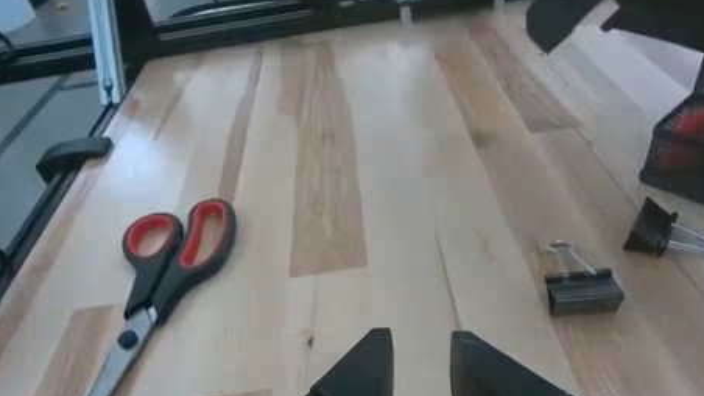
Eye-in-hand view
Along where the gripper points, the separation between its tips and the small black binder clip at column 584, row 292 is 0.13 metres.
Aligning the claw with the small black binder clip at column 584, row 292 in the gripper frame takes 0.09 metres to the right and 0.05 metres down.
